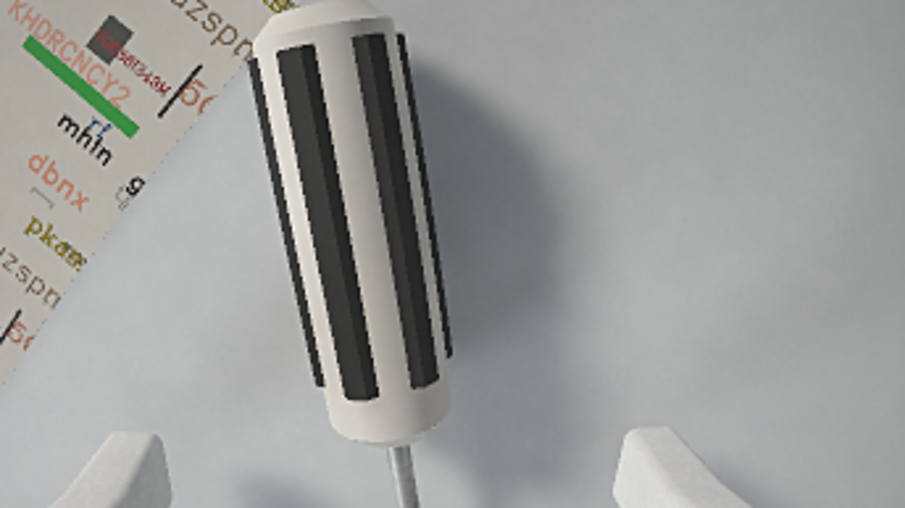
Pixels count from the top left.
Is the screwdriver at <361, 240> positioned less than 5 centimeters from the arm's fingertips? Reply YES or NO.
YES

